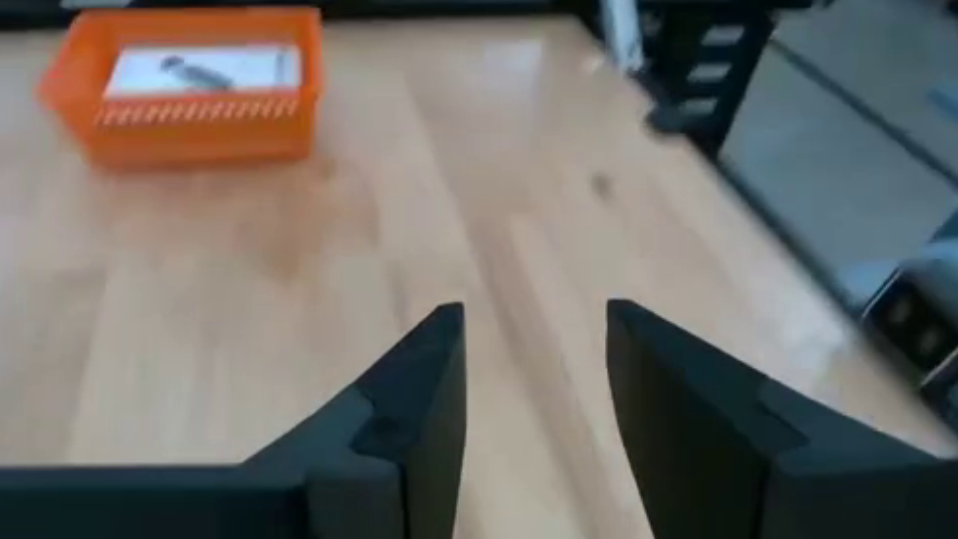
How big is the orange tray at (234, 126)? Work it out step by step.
Real span ≈ 14.9 cm
Edges: (40, 90), (320, 85)
Apparent span = √((320 - 40)² + (90 - 85)²) = 280 px
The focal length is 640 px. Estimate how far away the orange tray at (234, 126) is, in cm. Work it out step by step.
Depth = focal length × real span / apparent span = 640 × 14.9 / 280 = 34.1 cm
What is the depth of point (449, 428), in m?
0.08
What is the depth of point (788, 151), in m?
2.09
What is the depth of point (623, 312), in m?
0.10
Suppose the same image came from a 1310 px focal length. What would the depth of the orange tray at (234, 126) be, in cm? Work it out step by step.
Depth = focal length × real span / apparent span = 1310 × 14.9 / 280 = 69.7 cm
